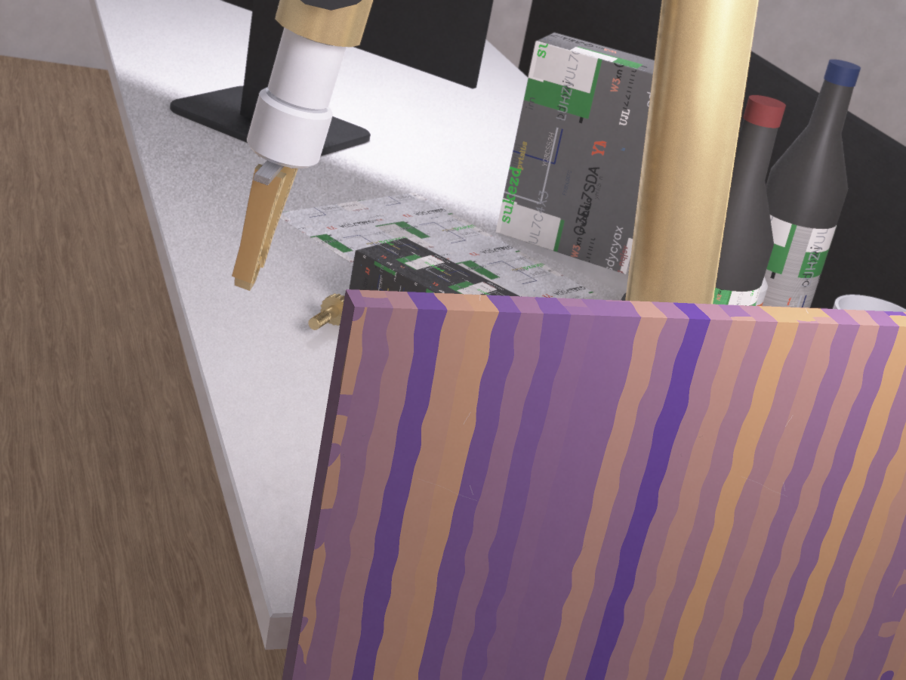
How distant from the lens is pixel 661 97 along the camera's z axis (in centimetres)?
98.8

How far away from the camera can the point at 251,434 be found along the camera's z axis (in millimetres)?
1096

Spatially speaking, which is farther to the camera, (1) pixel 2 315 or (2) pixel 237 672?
(1) pixel 2 315

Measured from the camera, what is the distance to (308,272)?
1.394 m

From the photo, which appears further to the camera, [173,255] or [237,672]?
[237,672]

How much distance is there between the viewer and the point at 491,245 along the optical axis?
5.082 feet

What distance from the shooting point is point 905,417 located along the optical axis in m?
0.841

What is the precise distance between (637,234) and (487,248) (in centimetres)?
51.1

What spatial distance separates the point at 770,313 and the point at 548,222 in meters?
0.785

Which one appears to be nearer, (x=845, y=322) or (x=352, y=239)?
(x=845, y=322)

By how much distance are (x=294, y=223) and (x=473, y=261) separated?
199 millimetres

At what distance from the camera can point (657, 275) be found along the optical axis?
1032 millimetres

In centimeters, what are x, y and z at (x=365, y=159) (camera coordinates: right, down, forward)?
(-11.0, -22.4, 173.2)

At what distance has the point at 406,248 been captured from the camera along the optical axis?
4.361 feet

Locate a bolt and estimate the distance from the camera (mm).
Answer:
(328, 312), 1274 mm

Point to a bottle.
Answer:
(808, 194)

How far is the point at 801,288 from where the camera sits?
1360mm

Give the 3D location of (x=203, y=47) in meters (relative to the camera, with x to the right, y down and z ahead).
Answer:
(-0.368, -0.432, 2.050)

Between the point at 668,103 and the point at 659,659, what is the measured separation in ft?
1.260
